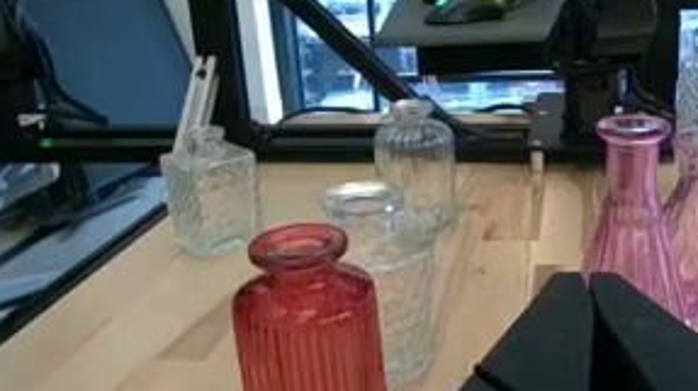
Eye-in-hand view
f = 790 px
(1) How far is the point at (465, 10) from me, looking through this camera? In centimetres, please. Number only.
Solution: 113.0
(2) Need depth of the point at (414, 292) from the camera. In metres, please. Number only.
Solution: 0.423
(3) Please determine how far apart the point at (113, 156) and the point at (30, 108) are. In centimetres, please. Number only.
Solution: 10.2
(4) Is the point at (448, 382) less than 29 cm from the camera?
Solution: no
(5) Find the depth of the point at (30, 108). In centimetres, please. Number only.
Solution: 90.0
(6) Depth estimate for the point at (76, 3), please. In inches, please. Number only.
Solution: 126.4
